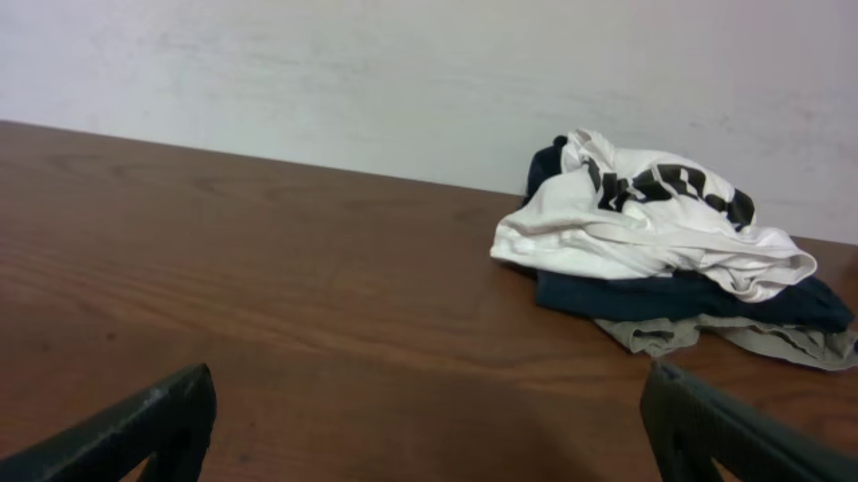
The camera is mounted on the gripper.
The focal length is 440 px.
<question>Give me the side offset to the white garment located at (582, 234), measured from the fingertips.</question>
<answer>Right 0.139 m.</answer>
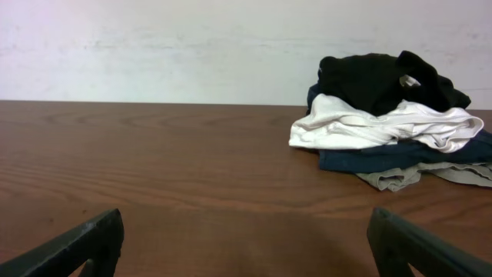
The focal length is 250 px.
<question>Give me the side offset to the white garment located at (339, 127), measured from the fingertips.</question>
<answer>Right 0.145 m.</answer>
